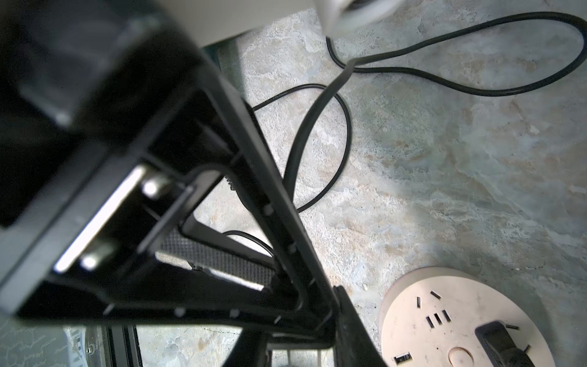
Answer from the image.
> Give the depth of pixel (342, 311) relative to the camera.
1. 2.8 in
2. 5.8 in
1.
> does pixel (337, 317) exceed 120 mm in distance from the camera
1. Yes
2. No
2.
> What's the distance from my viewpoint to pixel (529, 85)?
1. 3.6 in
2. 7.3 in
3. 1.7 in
2.
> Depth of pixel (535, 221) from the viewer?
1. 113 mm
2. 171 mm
2.
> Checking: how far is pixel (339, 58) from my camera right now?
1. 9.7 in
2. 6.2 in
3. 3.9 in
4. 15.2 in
1.
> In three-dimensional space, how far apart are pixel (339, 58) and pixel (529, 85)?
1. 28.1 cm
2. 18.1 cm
2.
